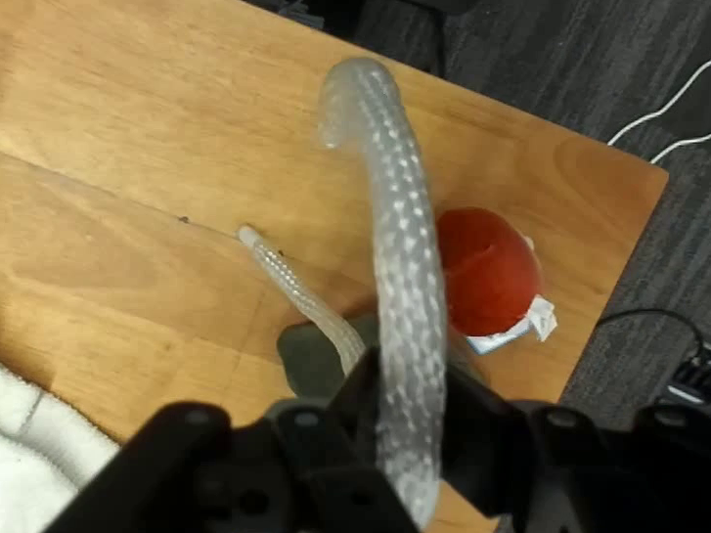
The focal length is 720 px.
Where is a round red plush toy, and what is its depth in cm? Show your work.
Pixel: (491, 267)
Edges: (482, 209), (500, 332)
Size in the image = √((500 - 482)² + (332 - 209)²) = 124 px
Physical size ≈ 7.7 cm
Distance from the camera = focal length · physical size / size in the image = 720 · 7.7 / 124 = 44.7 cm
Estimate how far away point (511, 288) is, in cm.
42.3
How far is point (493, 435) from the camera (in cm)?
14.4
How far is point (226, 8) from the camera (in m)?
0.45
